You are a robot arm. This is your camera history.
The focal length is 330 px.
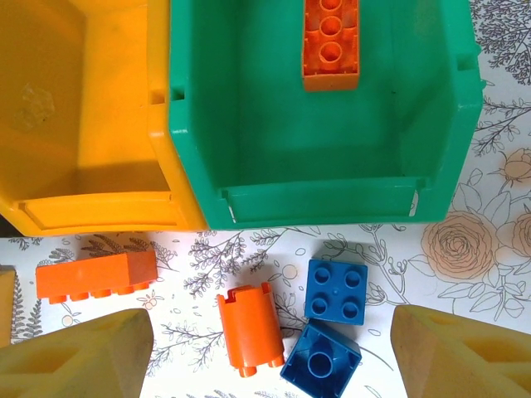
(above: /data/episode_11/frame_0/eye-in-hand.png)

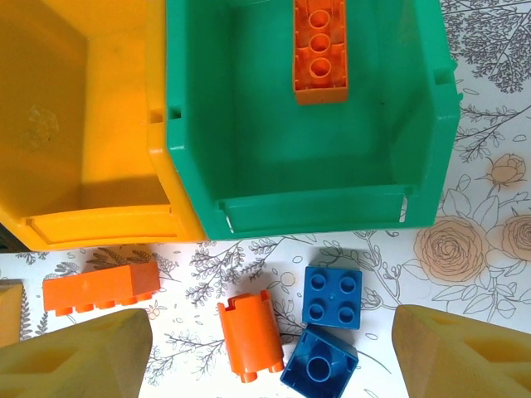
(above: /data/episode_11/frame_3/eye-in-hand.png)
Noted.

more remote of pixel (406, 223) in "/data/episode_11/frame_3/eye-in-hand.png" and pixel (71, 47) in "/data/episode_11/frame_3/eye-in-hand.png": pixel (71, 47) in "/data/episode_11/frame_3/eye-in-hand.png"
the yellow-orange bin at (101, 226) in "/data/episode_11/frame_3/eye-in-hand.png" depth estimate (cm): 19
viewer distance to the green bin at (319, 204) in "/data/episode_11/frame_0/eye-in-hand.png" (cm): 16
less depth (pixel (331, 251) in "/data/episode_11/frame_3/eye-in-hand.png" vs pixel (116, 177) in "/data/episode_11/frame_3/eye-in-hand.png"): pixel (331, 251) in "/data/episode_11/frame_3/eye-in-hand.png"
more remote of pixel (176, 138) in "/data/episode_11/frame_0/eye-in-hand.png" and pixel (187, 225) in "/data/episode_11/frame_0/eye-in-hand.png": pixel (187, 225) in "/data/episode_11/frame_0/eye-in-hand.png"
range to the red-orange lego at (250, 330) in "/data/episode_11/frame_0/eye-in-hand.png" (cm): 17
